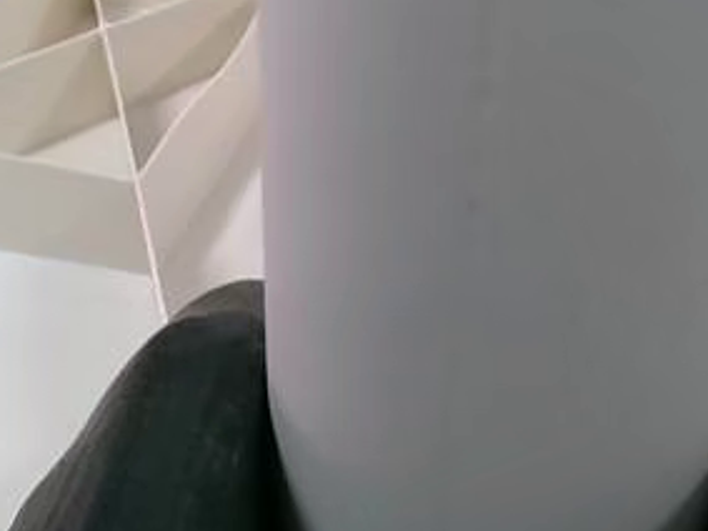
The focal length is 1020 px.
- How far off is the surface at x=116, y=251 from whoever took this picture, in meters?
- Maybe 0.283 m.
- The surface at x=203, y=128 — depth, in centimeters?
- The surface at x=203, y=128 sits about 31.5 cm away.
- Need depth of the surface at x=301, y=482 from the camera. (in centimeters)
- It's 6.9 cm away.
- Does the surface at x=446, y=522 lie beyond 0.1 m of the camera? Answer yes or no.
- no
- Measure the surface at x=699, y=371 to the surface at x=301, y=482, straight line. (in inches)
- Around 1.1 in, point to point.
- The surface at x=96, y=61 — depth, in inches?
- Maybe 13.2 in.
